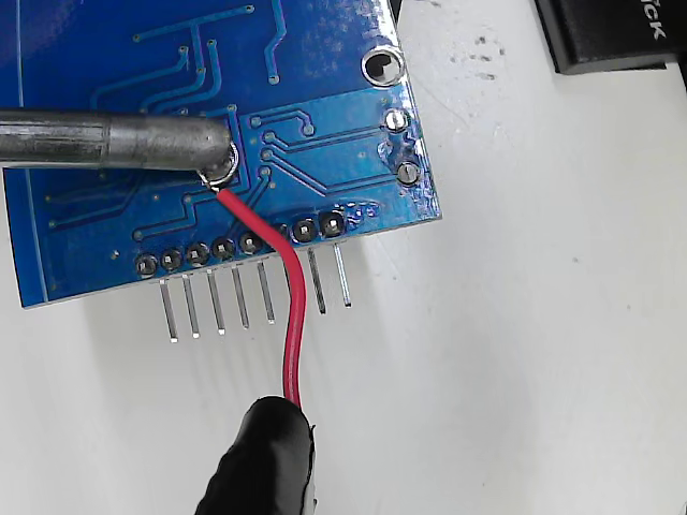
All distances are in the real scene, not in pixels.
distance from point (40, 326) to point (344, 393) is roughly 10 cm
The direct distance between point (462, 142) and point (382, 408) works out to 8 cm.
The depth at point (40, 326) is 22 cm.
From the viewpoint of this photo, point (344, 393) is 22 cm away.
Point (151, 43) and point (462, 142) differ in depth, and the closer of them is point (151, 43).
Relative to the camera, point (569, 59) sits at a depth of 21 cm.
